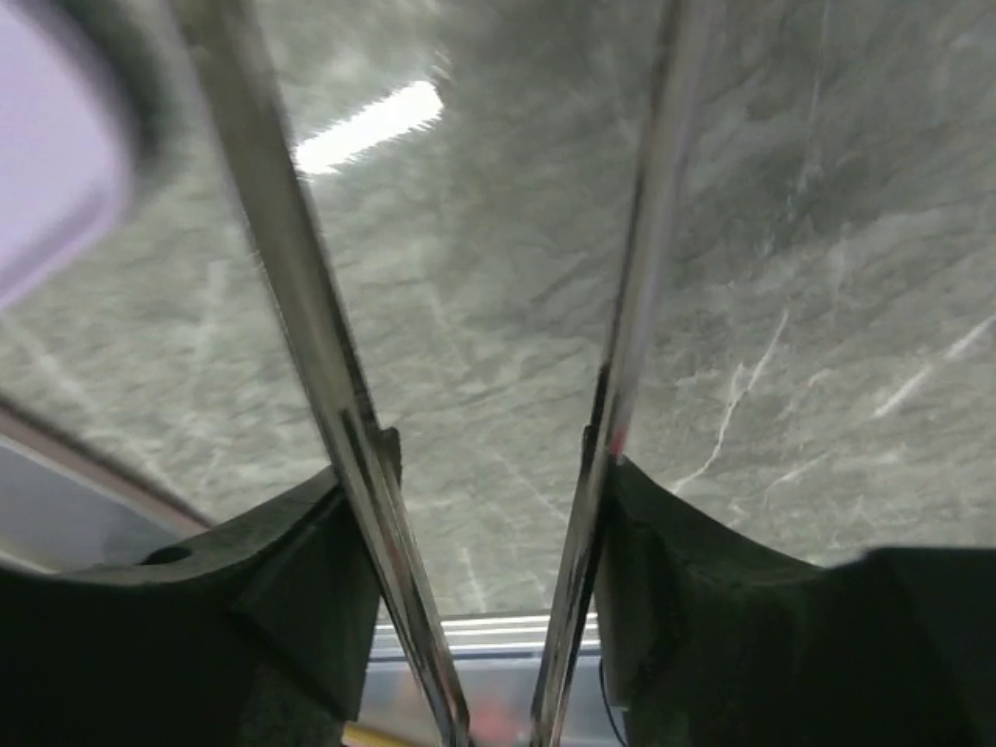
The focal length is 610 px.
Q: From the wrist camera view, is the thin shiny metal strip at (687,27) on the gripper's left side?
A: no
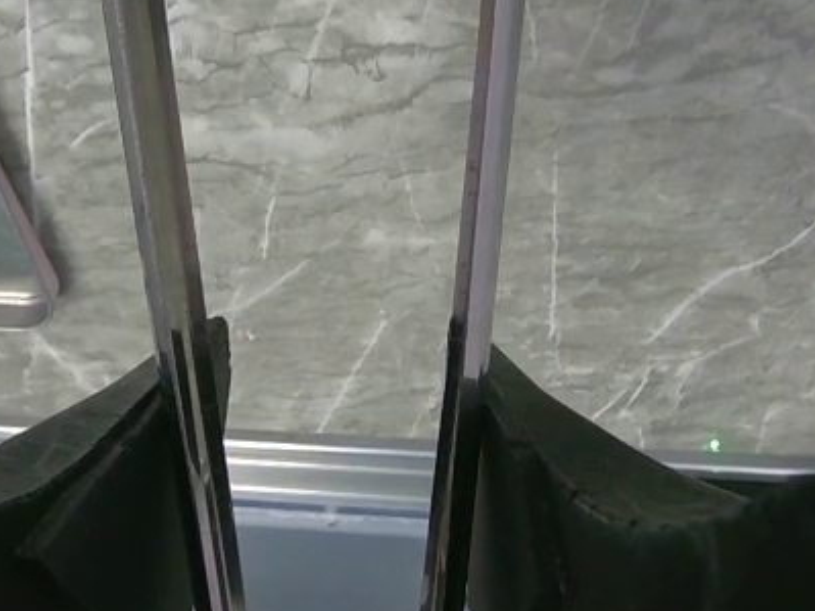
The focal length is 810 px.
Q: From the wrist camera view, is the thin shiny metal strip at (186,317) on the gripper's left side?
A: yes
